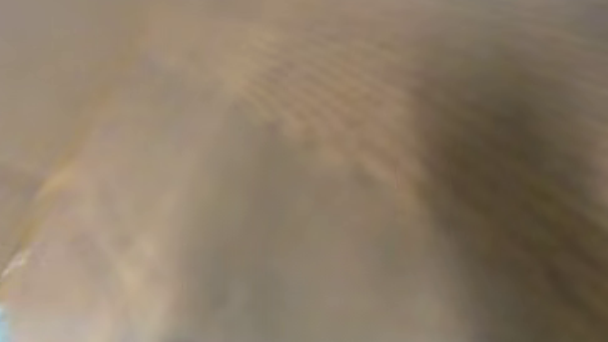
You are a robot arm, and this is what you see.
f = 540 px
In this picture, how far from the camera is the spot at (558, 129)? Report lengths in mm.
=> 279mm
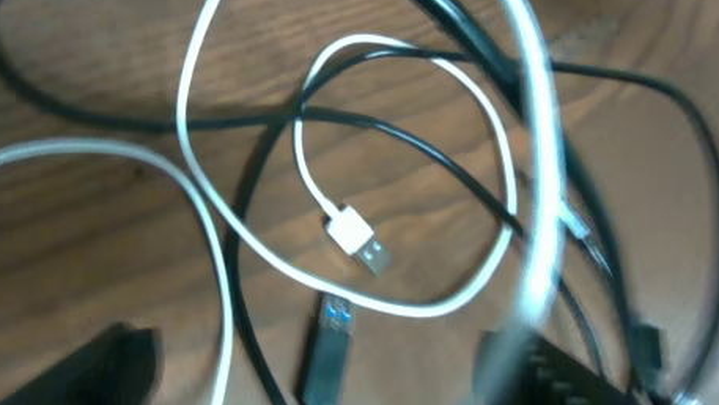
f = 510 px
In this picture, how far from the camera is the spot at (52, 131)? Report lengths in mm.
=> 168mm
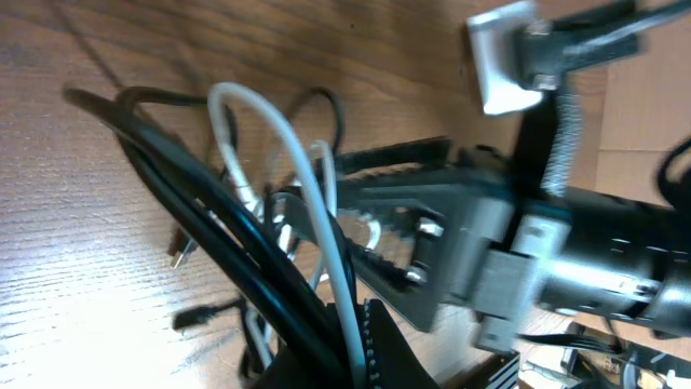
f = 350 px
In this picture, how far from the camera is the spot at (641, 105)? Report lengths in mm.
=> 702mm
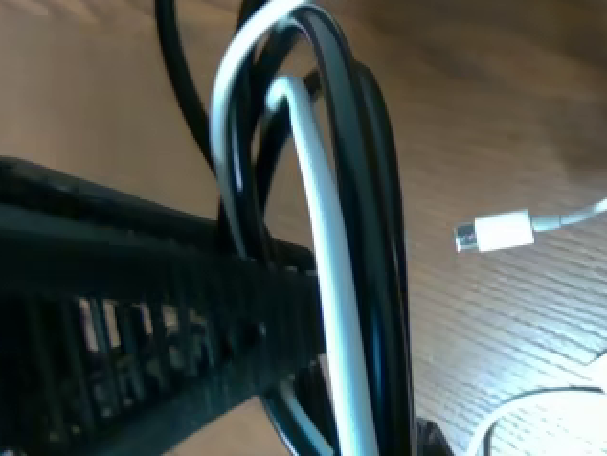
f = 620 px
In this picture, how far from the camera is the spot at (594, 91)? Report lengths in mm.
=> 201mm
